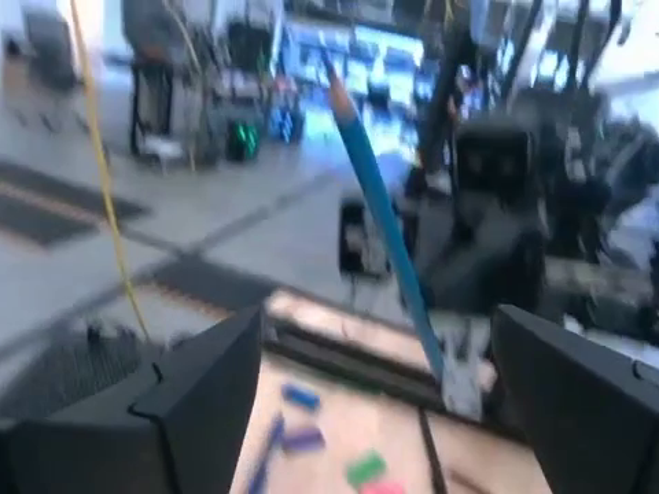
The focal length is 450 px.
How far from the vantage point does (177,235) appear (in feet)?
9.80

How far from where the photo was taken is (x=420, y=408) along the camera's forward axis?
1.943 feet

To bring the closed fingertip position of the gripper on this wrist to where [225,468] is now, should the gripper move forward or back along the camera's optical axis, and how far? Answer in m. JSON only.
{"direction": "back", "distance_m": 0.028}

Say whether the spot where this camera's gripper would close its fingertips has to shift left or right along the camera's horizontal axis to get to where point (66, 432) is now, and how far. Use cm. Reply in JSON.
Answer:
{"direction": "left", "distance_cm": 3.7}

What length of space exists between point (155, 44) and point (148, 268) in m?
2.30

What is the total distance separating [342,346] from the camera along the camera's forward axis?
0.66 metres

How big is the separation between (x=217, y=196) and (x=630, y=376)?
3.95m

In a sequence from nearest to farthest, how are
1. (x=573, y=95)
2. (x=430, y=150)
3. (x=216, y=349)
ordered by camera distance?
1. (x=216, y=349)
2. (x=573, y=95)
3. (x=430, y=150)

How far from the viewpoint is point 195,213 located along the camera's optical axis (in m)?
3.39

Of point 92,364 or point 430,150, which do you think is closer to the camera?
point 92,364

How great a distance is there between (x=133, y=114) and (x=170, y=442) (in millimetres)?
4530

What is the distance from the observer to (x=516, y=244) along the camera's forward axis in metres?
0.22

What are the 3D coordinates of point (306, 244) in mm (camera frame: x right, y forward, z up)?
(-165, 3274, 14)

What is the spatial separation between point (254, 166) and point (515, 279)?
197.01 inches

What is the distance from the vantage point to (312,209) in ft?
13.35

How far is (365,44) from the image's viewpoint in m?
4.74

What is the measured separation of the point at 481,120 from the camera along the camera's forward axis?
25.3 cm

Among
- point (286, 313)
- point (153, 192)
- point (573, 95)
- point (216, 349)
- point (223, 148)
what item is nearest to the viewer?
point (216, 349)

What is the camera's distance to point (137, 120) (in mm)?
4089

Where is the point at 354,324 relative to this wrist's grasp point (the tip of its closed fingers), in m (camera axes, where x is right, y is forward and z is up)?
(0.030, 0.639, -0.111)

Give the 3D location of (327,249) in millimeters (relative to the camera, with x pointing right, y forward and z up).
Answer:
(-14, 3310, -16)

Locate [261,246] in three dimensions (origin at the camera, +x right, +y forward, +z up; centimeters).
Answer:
(-47.0, 310.2, 0.4)

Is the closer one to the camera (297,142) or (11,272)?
(11,272)

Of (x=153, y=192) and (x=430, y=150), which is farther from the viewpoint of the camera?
(x=153, y=192)

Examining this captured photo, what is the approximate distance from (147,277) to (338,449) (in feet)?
7.03

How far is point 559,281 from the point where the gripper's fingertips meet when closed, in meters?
0.15

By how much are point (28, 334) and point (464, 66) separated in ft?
6.25
